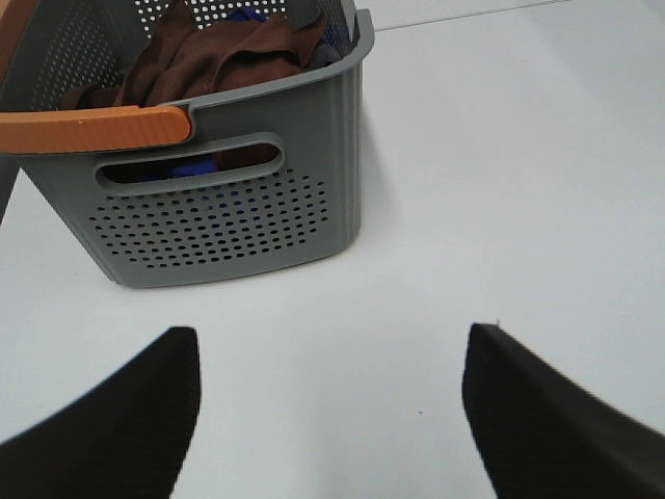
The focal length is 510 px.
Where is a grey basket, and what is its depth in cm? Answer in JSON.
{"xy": [229, 217], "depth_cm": 37.9}
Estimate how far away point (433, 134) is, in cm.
55.4
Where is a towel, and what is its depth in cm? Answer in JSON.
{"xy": [202, 57], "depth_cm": 41.1}
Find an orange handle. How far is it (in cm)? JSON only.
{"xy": [94, 127], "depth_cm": 29.0}
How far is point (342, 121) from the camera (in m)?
0.337
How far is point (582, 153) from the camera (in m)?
0.518
